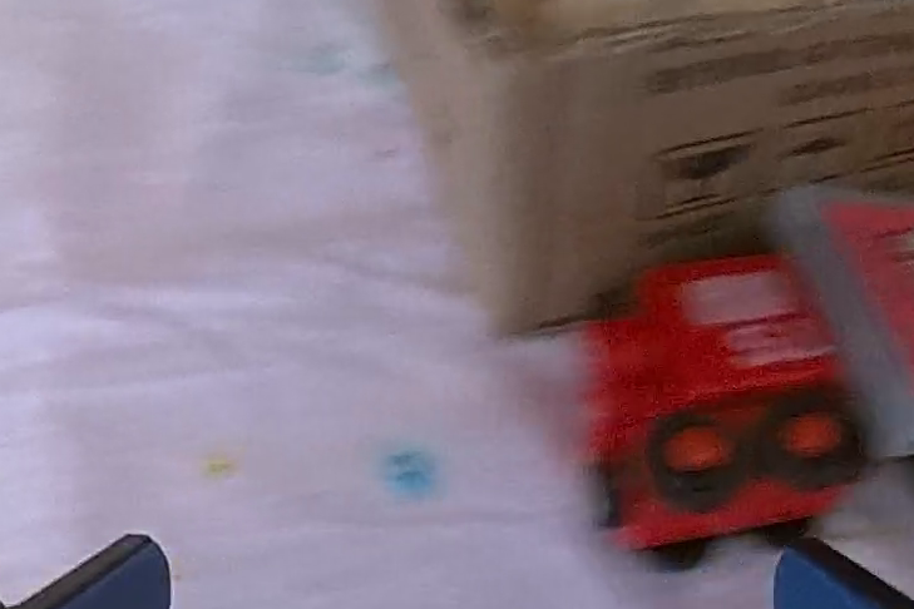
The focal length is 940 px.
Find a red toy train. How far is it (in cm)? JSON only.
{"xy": [716, 390], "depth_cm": 15.1}
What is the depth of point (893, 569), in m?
0.164
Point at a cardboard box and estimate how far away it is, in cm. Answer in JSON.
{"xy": [618, 62], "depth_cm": 13.1}
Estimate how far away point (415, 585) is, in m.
0.166
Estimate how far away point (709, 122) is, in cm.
14.8
